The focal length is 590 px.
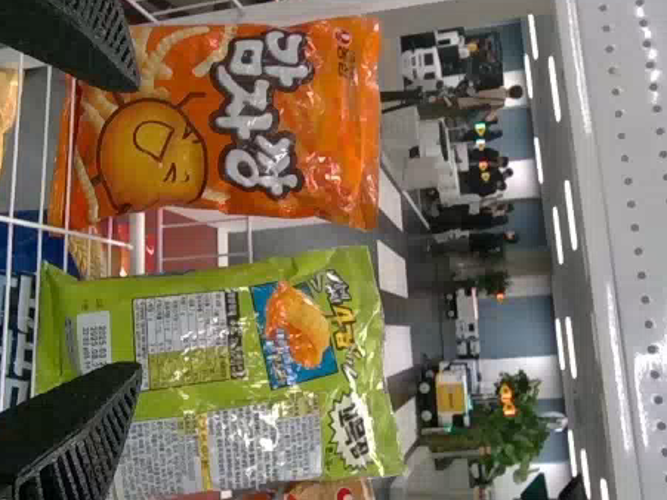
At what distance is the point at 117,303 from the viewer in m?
0.37

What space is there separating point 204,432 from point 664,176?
340mm

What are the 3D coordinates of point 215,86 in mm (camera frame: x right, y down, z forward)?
(-80, -111, 394)

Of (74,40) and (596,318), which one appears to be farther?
(596,318)

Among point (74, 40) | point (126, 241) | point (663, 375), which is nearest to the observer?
point (74, 40)

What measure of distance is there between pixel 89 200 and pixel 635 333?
0.37 meters

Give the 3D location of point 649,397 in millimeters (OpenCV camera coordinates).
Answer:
(199, 93, 357)

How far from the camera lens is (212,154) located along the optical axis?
0.39 metres

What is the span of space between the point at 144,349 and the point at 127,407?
0.22 metres

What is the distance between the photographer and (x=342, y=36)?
0.41 metres

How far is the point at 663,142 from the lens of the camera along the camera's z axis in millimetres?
375

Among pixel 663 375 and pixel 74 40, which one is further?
pixel 663 375

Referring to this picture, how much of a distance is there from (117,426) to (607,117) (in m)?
0.36

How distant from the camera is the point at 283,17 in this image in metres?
0.46

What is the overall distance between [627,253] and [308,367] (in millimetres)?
224

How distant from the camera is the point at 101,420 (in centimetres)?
14.1

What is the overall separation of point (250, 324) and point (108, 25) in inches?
10.51

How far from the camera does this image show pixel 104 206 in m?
0.40

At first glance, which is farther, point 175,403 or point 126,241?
point 126,241

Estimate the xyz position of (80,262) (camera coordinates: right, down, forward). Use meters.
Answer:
(-0.186, 0.009, 0.440)

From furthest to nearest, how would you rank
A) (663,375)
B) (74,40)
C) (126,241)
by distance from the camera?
(126,241), (663,375), (74,40)

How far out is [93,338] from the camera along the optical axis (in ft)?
1.19

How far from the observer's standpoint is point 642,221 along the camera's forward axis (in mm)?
374
